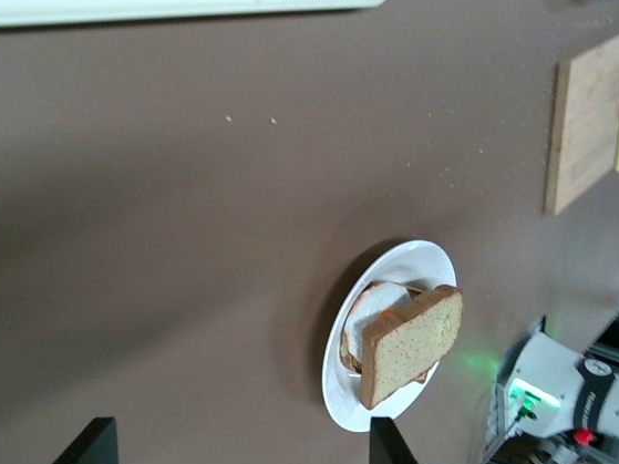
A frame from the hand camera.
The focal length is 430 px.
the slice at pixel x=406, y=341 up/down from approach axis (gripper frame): 4 centimeters down
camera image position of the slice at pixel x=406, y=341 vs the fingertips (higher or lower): higher
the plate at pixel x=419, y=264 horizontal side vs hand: right
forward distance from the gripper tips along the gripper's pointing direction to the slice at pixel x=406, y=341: 26 centimeters
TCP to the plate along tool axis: 31 centimeters
